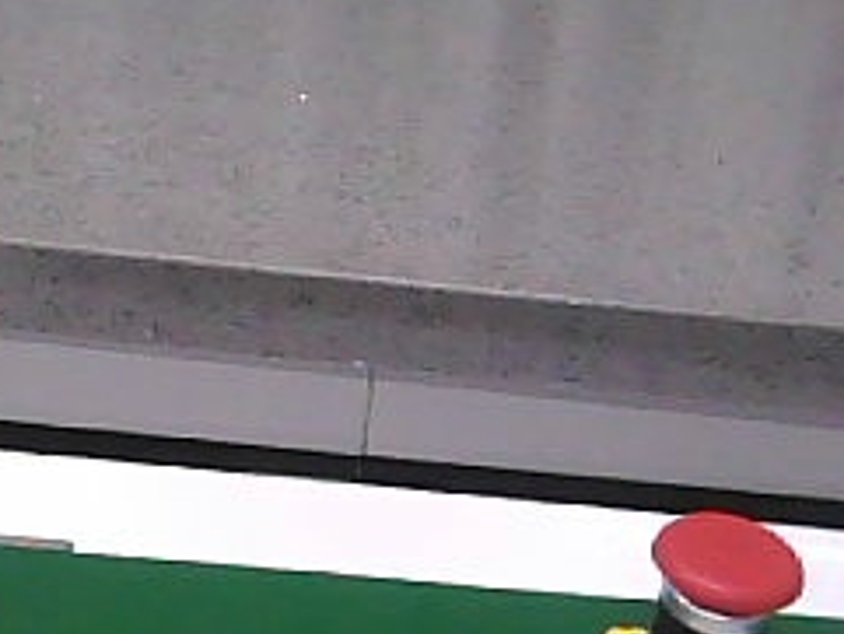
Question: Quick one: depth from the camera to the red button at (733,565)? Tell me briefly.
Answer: The red button at (733,565) sits about 42.5 centimeters away.

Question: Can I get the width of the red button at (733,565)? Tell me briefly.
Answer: Just about 3.5 centimeters.

